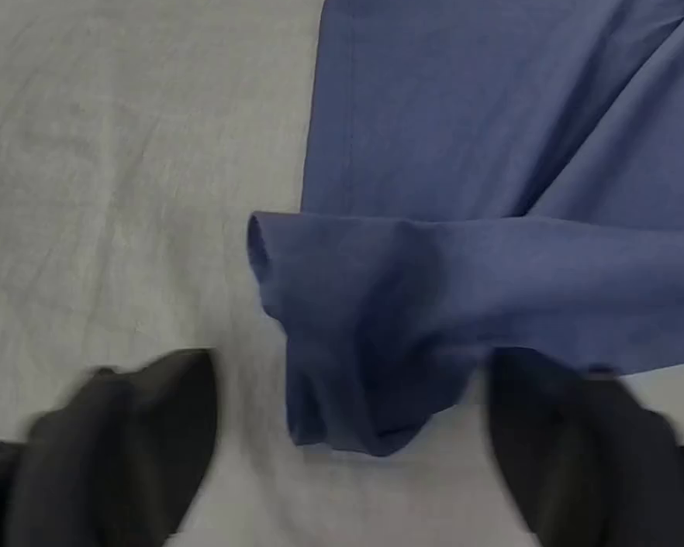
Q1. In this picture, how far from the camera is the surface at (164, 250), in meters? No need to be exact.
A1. 0.16 m.

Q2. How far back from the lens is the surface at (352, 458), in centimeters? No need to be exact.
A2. 13 cm.

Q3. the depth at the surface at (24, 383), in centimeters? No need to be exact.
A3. 14 cm.

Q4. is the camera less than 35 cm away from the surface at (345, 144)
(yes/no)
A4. Yes.

